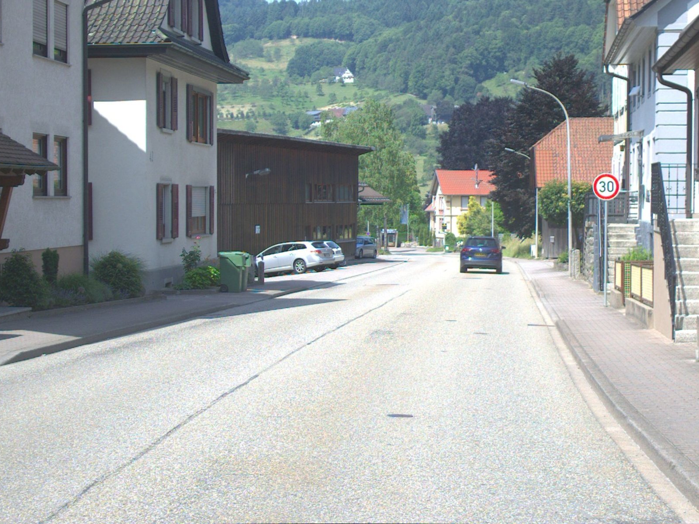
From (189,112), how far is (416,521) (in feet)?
113

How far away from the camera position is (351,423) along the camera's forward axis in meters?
12.5

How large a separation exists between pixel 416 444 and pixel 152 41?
28.3 metres

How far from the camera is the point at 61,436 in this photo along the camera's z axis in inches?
450

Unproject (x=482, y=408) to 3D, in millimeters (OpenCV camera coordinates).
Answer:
(1224, 1344, 13780)

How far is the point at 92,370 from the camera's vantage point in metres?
17.5

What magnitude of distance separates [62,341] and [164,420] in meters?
8.73

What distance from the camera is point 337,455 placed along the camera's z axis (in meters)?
10.6

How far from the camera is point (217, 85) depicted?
45.7 m

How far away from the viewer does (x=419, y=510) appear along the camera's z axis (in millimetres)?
8446

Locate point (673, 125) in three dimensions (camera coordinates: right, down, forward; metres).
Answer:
(7.97, -3.35, 36.85)

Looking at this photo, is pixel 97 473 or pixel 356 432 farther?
pixel 356 432

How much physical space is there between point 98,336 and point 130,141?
17586mm

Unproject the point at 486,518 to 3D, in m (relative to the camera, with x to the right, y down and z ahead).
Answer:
(0.76, 1.42, 8.33)

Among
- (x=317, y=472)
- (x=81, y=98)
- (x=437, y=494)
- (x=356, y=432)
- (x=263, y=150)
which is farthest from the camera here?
(x=263, y=150)

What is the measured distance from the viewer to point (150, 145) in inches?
1539

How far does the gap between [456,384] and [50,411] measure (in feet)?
15.7

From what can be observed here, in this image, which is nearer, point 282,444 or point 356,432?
point 282,444

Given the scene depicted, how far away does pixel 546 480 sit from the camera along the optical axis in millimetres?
9757

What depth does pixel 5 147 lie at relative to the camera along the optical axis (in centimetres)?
2407

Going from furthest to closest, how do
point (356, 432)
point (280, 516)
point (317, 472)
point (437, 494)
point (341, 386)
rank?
point (341, 386) → point (356, 432) → point (317, 472) → point (437, 494) → point (280, 516)

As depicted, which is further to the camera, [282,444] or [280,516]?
[282,444]

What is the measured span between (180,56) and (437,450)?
1142 inches
